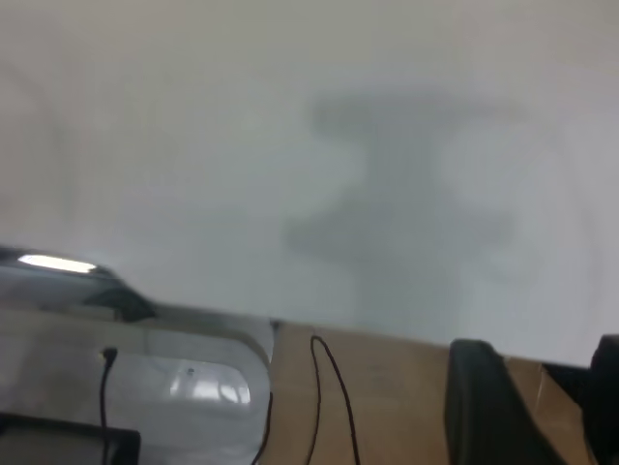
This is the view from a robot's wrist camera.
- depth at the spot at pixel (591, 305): 440 millimeters
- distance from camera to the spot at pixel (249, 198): 417 millimeters
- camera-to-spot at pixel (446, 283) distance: 433 millimeters
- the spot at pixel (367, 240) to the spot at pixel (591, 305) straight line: 174 millimeters
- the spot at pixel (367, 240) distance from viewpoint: 425 millimeters
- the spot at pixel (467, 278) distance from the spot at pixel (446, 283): 16 millimeters
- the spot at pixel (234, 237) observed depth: 422 millimeters
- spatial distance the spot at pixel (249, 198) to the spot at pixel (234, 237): 31 millimeters
